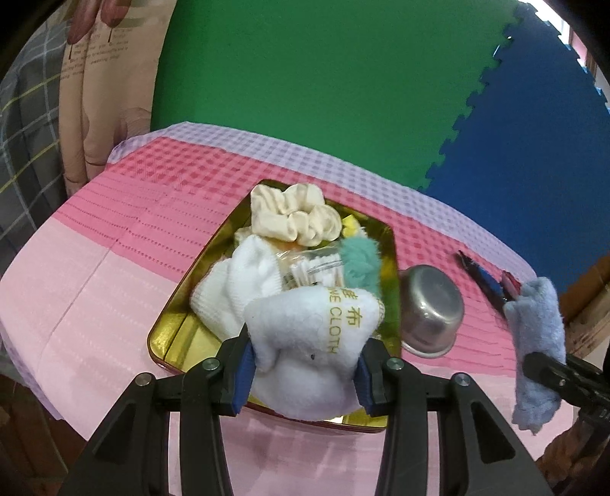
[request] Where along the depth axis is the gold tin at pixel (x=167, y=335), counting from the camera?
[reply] I'd estimate 14.9 centimetres.
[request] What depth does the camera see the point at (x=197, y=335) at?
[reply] About 17.5 centimetres.
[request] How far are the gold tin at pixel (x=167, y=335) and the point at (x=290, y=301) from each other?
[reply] Roughly 11.7 centimetres.
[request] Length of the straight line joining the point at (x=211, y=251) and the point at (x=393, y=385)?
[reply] ~17.1 centimetres
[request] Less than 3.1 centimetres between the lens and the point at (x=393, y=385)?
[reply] no
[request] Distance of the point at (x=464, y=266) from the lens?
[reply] Its depth is about 36.7 centimetres.
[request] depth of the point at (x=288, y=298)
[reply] The depth is 9.6 centimetres.
